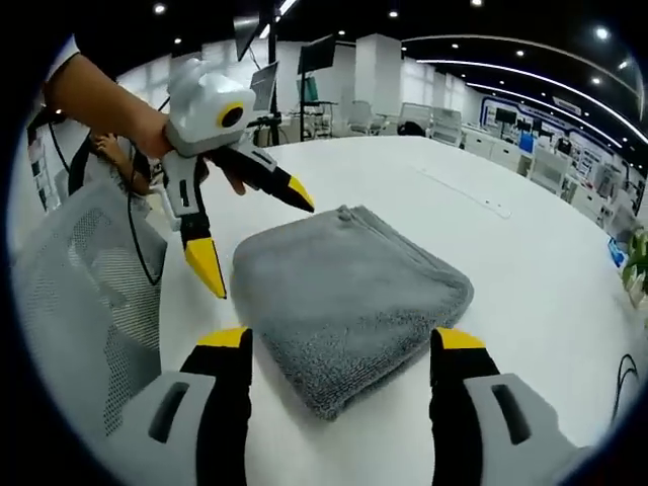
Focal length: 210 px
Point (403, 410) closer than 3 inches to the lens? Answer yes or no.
no
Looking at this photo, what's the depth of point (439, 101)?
Roughly 188.8 inches.
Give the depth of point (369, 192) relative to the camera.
Depth: 15.6 inches.
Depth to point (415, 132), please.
Around 92.4 inches.
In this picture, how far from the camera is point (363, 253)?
Depth: 8.5 inches.
